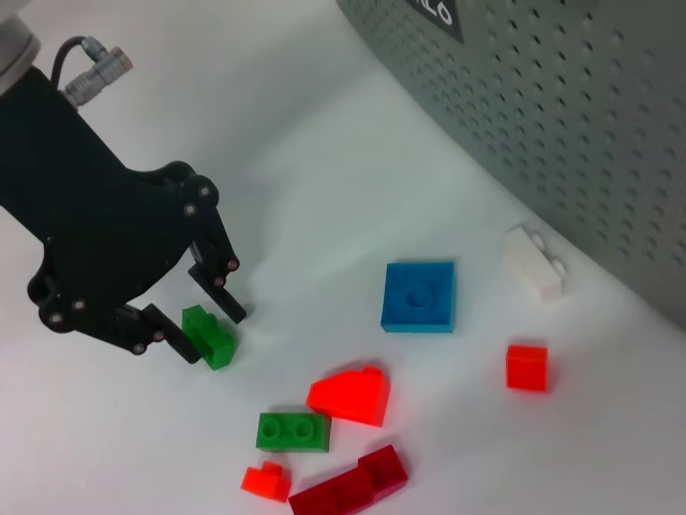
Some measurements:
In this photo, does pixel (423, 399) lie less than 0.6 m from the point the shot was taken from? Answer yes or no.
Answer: yes
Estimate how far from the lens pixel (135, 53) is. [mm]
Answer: 457
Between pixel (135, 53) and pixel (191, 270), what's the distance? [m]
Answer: 0.218
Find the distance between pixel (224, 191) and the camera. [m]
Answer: 0.376
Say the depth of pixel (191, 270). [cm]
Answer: 31.6
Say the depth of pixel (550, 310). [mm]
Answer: 287
